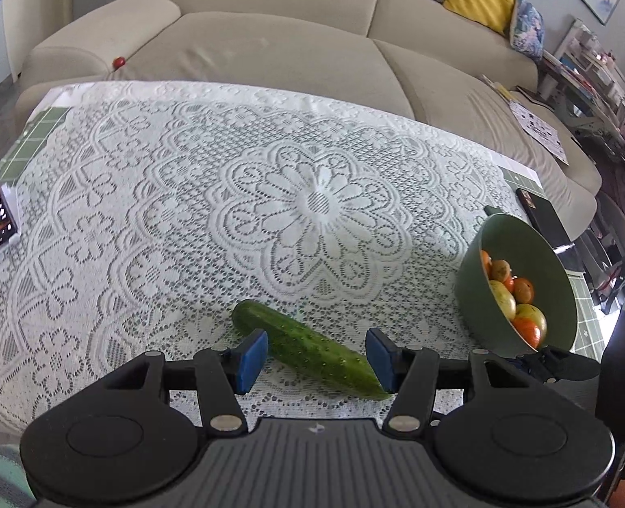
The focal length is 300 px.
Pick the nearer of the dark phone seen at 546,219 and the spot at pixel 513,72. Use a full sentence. Weighing the dark phone seen at 546,219 against the spot at pixel 513,72 for camera distance, the nearer is the dark phone seen at 546,219.
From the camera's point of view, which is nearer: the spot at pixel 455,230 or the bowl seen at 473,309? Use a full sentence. The nearer to the camera, of the spot at pixel 455,230 and the bowl seen at 473,309, is the bowl seen at 473,309.
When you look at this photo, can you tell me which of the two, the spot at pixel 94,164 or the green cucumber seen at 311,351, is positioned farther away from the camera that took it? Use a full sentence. Between the spot at pixel 94,164 and the green cucumber seen at 311,351, the more distant from the lens is the spot at pixel 94,164.
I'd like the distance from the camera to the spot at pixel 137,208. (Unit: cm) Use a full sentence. The camera is separated from the spot at pixel 137,208 by 30.4 cm.
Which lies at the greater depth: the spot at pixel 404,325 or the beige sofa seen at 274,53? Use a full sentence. Ranking the spot at pixel 404,325 and the beige sofa seen at 274,53 by depth, the farther comes out as the beige sofa seen at 274,53.
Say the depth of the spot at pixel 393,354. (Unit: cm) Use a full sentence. The spot at pixel 393,354 is at a depth of 10.8 cm.
